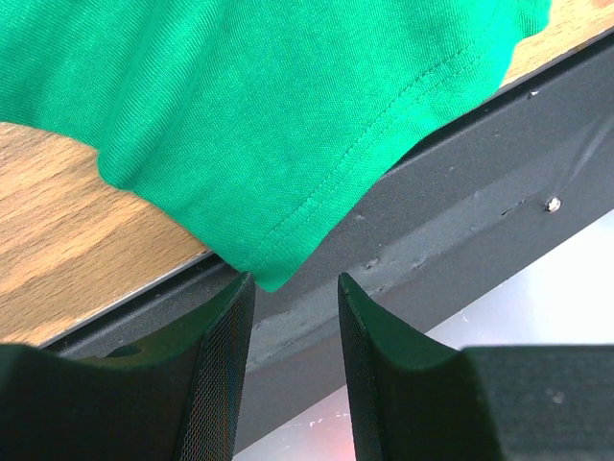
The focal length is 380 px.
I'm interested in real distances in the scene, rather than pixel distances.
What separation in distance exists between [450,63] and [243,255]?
4.15 inches

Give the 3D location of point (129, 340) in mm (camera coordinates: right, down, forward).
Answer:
(-73, 42, 150)

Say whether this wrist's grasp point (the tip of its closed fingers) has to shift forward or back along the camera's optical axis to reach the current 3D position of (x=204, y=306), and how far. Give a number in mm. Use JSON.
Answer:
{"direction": "back", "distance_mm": 42}

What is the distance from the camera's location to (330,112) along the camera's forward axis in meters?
0.134

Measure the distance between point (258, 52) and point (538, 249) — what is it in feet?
0.724

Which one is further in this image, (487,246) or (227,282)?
(487,246)

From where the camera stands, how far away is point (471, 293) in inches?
9.32

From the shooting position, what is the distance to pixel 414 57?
136 millimetres

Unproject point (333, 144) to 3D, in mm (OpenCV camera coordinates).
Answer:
(9, -34, 141)

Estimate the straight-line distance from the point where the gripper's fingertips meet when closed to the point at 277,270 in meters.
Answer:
0.012

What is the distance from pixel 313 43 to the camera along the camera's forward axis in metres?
0.120

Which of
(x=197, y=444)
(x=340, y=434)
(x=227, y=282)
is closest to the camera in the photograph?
(x=197, y=444)

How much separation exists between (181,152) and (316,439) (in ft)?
0.694

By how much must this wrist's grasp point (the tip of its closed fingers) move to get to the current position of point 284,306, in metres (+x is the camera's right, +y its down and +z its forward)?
(-0.005, 0.015, 0.028)

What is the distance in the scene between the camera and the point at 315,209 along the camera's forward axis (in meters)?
0.152

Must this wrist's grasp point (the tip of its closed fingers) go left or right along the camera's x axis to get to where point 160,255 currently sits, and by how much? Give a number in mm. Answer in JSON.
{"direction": "left", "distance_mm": 48}

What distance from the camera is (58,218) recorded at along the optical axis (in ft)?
0.379

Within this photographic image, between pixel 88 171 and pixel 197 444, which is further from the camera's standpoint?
pixel 88 171

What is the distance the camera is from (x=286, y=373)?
0.201 meters

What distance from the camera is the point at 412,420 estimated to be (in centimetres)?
5.2

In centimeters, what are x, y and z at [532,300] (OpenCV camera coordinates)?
(16.7, 4.9, 27.8)

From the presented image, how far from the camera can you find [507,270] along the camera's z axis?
0.790 feet

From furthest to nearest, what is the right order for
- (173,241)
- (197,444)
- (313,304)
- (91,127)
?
(313,304), (173,241), (91,127), (197,444)

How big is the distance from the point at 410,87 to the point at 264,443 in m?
0.211

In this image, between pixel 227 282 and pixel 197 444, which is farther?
pixel 227 282
